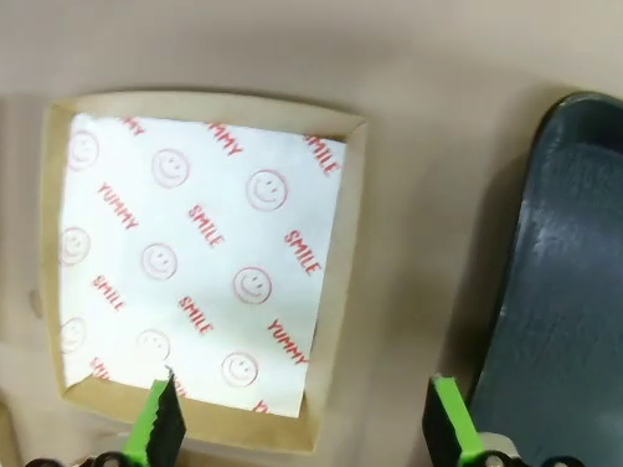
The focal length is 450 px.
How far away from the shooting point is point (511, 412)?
0.202 meters

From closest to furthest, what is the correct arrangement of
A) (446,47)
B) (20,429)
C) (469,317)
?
(446,47) < (469,317) < (20,429)

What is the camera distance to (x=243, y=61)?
0.601 ft

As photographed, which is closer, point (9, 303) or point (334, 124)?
point (334, 124)

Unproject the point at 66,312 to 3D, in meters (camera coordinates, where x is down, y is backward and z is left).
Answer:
(0.037, -0.195, 0.120)

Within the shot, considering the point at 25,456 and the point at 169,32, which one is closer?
the point at 169,32

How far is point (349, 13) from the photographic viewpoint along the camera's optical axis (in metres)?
0.176

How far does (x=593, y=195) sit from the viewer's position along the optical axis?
0.178 metres

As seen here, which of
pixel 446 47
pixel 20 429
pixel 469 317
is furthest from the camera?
pixel 20 429

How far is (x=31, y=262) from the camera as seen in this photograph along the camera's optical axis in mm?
211

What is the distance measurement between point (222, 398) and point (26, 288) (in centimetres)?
12.6

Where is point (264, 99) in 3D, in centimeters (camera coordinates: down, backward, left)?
(-5.6, -18.2, 1.9)

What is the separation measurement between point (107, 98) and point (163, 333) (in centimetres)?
11.6

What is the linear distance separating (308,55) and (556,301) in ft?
0.517

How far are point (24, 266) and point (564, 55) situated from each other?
29.2 cm

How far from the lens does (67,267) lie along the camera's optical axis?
0.195 metres

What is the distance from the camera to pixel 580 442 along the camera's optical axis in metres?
0.204

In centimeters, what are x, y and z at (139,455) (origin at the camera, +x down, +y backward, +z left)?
(5.1, -9.0, 4.0)

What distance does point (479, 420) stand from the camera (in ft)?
0.669

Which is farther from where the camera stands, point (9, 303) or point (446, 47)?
point (9, 303)

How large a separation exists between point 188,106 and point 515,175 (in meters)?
0.145

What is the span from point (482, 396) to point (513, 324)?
0.040m

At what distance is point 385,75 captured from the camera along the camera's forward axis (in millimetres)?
180
